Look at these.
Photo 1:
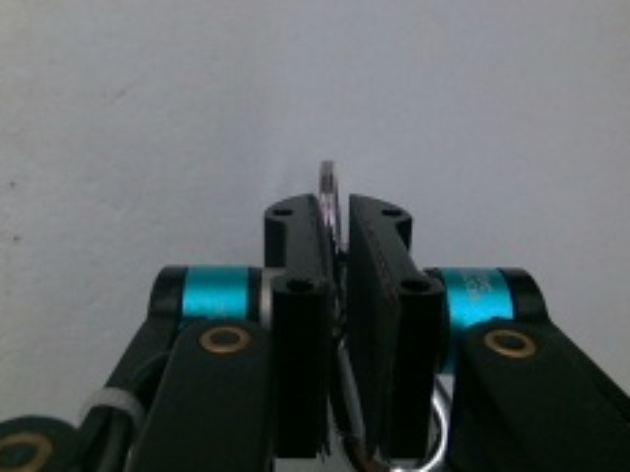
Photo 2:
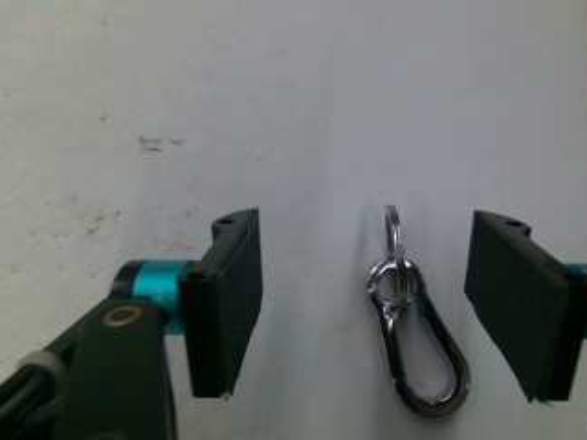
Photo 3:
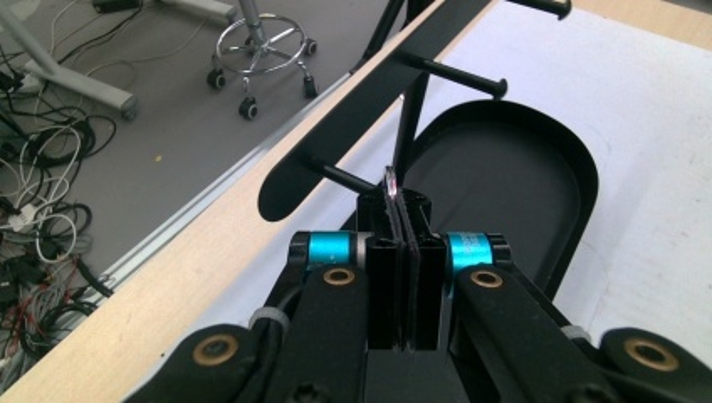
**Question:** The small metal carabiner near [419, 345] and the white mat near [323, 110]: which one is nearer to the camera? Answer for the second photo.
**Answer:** the small metal carabiner

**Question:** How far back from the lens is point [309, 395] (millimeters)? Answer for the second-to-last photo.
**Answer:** 121 mm

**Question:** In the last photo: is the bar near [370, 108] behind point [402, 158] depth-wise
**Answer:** no

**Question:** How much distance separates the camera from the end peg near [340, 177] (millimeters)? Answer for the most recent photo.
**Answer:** 124 mm

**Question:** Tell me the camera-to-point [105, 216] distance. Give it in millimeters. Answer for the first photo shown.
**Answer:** 122 mm

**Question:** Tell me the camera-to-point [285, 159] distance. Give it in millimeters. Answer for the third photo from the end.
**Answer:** 129 mm

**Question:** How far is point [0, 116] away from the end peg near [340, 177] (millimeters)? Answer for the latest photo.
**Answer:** 1708 mm

